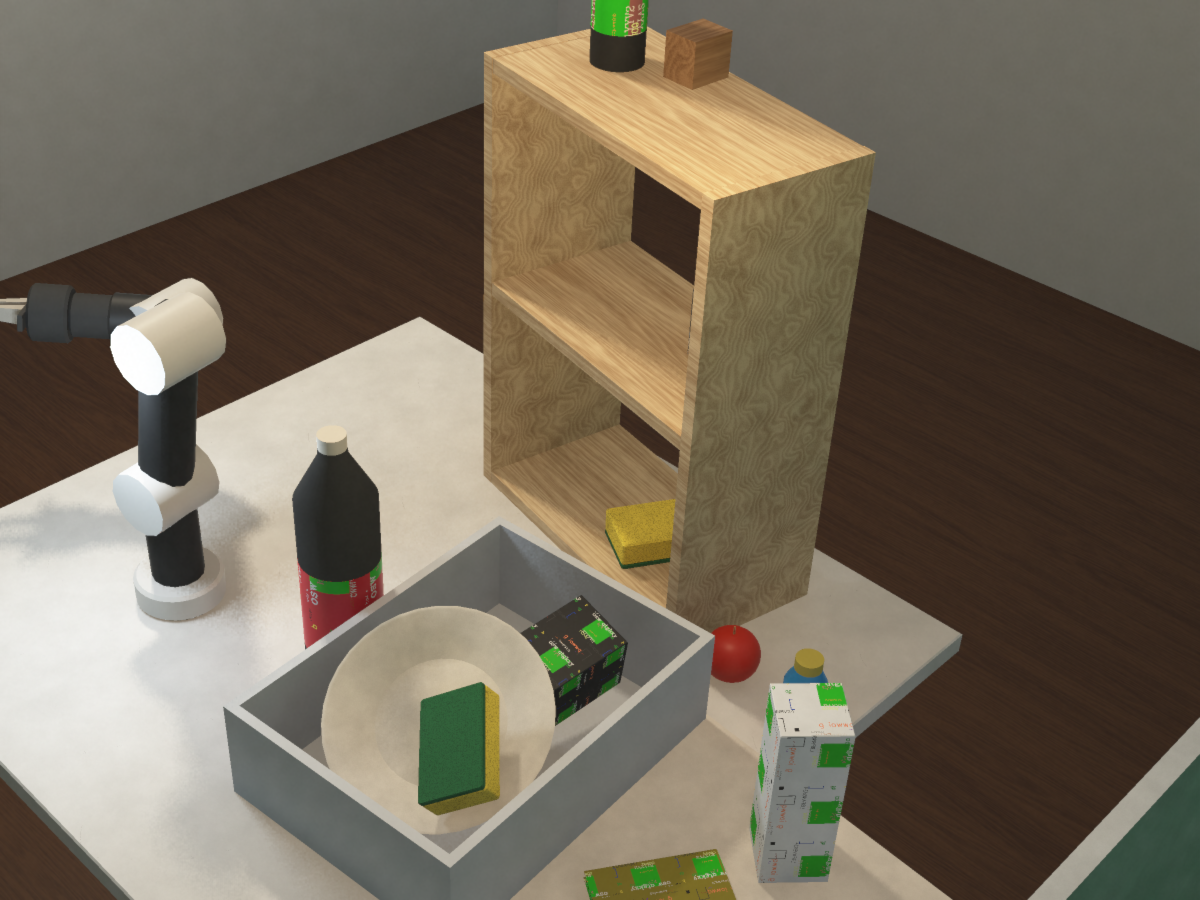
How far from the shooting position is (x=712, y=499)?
171.2 cm

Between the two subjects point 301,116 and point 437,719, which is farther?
point 301,116

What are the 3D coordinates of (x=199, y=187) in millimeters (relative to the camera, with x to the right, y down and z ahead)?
(-1020, -668, 4101)

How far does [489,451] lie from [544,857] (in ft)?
2.064

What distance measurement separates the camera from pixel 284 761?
152.6 centimetres

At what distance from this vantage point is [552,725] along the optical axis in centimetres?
155.8

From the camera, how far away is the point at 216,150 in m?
4.090

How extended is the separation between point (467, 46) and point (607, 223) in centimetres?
279.5

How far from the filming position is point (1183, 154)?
11.797ft

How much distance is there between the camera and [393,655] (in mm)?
1613

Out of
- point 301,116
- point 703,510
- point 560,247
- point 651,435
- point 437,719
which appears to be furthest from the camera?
point 301,116

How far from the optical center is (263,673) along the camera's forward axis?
1768mm

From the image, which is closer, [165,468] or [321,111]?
[165,468]

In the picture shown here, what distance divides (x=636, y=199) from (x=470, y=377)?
2.102m

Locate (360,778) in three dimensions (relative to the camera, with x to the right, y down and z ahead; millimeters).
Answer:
(-231, 317, 1555)

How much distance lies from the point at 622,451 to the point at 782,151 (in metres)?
0.625

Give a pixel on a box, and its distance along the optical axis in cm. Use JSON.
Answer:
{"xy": [800, 781], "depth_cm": 148.0}

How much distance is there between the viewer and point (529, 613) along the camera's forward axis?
6.049 feet

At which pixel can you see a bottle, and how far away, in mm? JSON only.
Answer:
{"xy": [336, 537], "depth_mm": 1627}
